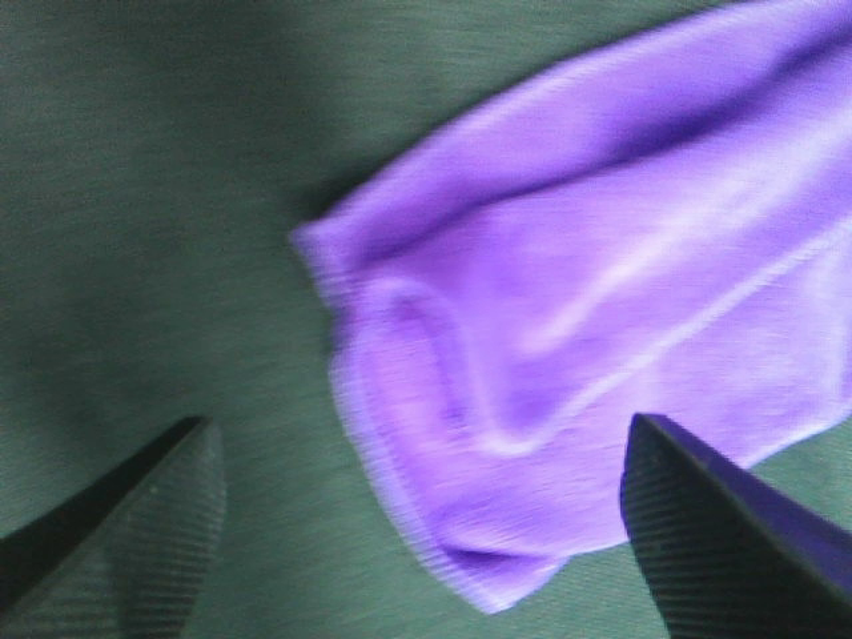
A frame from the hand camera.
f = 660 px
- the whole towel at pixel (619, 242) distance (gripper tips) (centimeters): 11.5
